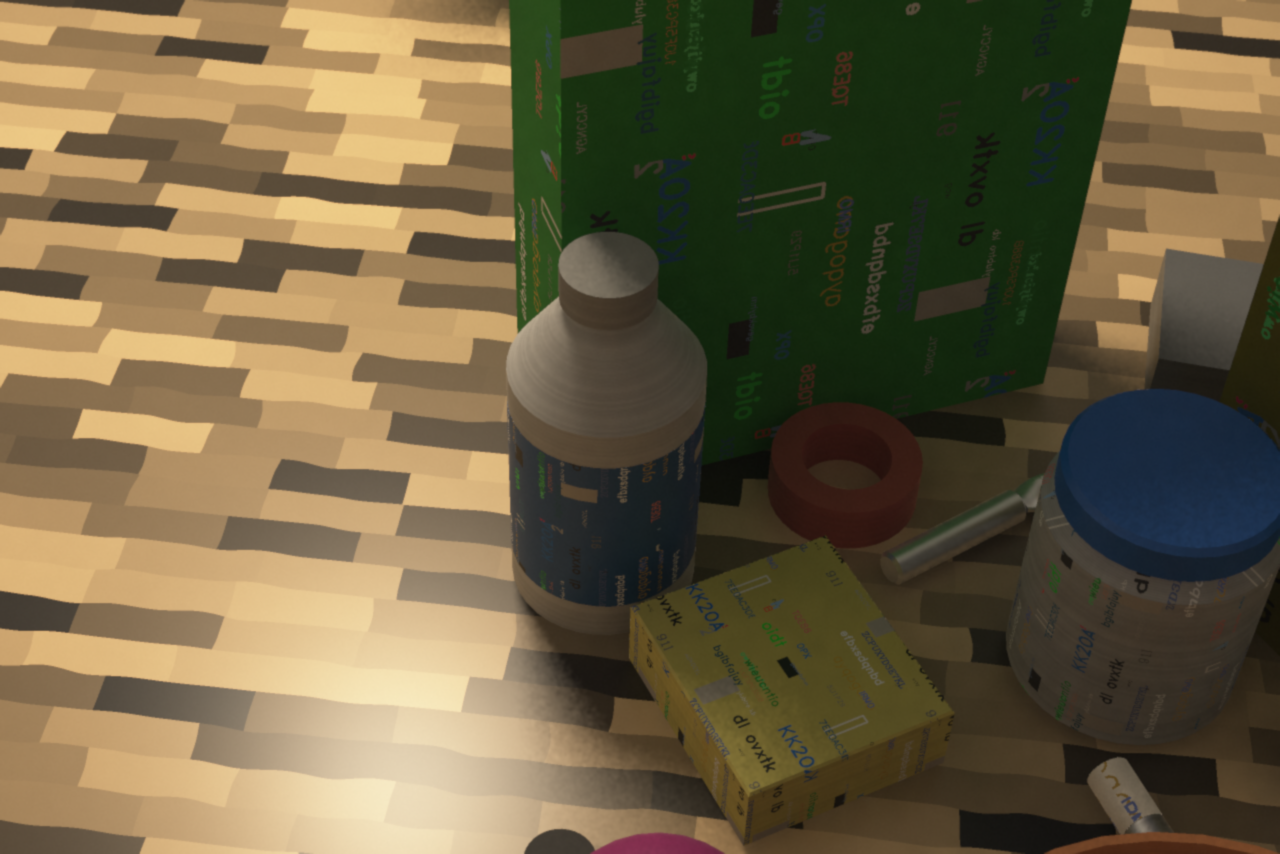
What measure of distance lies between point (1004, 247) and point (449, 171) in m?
0.26

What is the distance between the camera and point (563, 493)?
25.43 inches

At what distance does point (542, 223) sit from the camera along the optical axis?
66.8cm

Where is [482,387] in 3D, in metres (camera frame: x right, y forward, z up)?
(-0.059, 0.774, 0.015)

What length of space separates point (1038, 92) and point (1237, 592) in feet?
0.58

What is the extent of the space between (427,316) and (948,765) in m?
0.28

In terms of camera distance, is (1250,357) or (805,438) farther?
(805,438)

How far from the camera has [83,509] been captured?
726 millimetres

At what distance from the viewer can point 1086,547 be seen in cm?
61.8

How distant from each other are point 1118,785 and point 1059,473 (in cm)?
10.1

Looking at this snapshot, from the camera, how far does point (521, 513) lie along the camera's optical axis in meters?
0.67

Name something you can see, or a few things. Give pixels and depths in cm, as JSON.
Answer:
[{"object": "block", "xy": [1197, 321], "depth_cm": 76.5}]

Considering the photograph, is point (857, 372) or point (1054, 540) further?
point (857, 372)

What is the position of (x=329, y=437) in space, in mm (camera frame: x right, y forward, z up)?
(-114, 754, -4)

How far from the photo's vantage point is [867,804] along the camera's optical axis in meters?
0.65

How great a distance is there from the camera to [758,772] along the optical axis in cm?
62.1

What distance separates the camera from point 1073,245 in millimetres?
731
